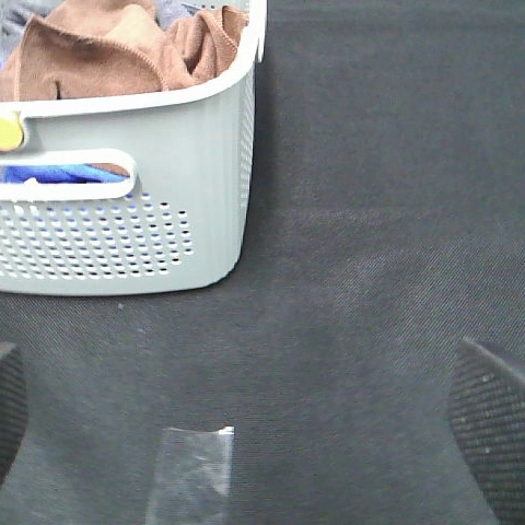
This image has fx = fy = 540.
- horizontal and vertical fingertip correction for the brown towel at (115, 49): left by 9.5 cm; up by 5.9 cm
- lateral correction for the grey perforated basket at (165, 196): left
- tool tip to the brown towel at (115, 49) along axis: 36.7 cm
